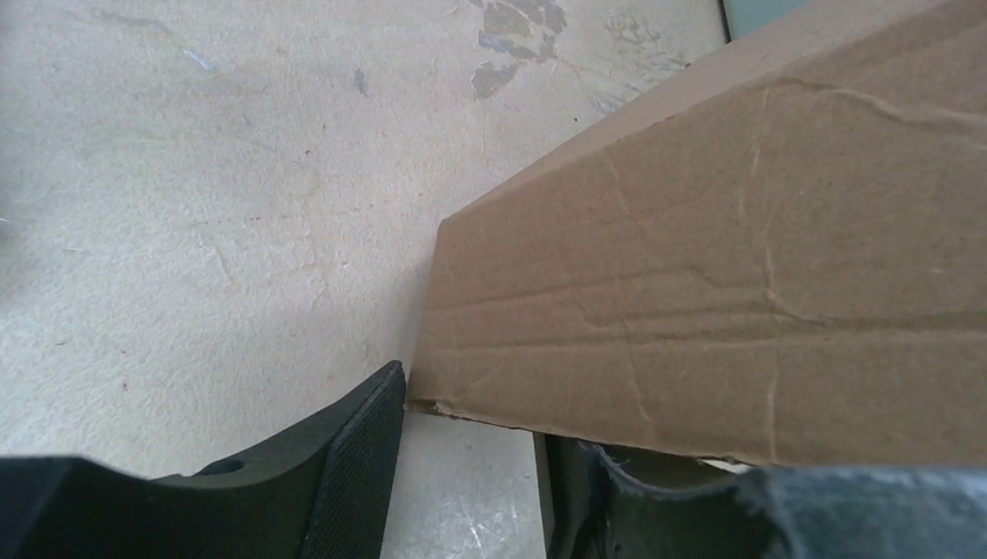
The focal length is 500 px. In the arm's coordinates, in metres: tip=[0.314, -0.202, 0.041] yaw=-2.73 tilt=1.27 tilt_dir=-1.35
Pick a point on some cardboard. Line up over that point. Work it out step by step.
Cardboard: pixel (708, 296)
Going straight down, the gripper lands at: (474, 366)
Gap right in the image: about -0.003 m
Gap up in the image: about -0.005 m (as if seen from straight overhead; perspective puts the point's pixel above the landing spot)
Image right, in the arm's axes = (cos(yaw), sin(yaw)) = (cos(-2.73), sin(-2.73)) = (-0.916, -0.400)
Image up, in the arm's axes = (-sin(yaw), cos(yaw)) = (0.400, -0.916)
Move = gap right * image right + gap up * image up = -0.003 * (-0.916, -0.400) + (-0.005) * (0.400, -0.916) = (0.001, 0.006) m
Target = tip + move = (0.314, -0.202) + (0.001, 0.006) = (0.315, -0.196) m
Distance to move = sqrt(0.001^2 + 0.006^2) = 0.006 m
Lined up already (within 0.02 m)? 0.006 < 0.02, so yes
